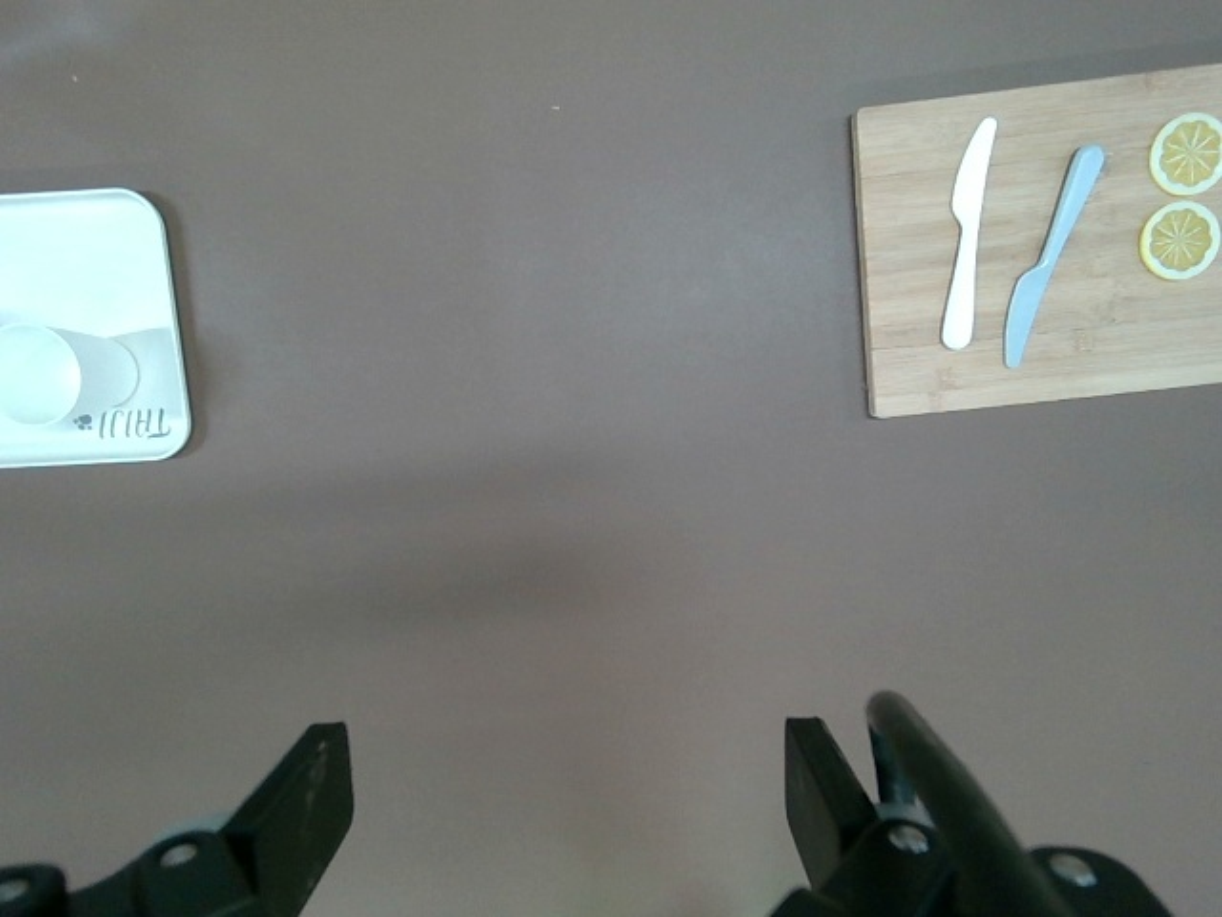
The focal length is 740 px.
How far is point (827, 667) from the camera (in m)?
0.64
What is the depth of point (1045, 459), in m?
0.61
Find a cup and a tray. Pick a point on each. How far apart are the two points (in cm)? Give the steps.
Cup: at (48, 369), depth ~ 55.6 cm
Tray: at (115, 251), depth ~ 59.9 cm
Difference in the image plane ~ 10.5 cm
Depth difference = 59.9 - 55.6 = 4.3 cm
Total distance = sqrt(difference in the image plane**2 + depth difference**2) = sqrt(10.5**2 + 4.3**2) = 11.3 cm
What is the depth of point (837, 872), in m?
0.10
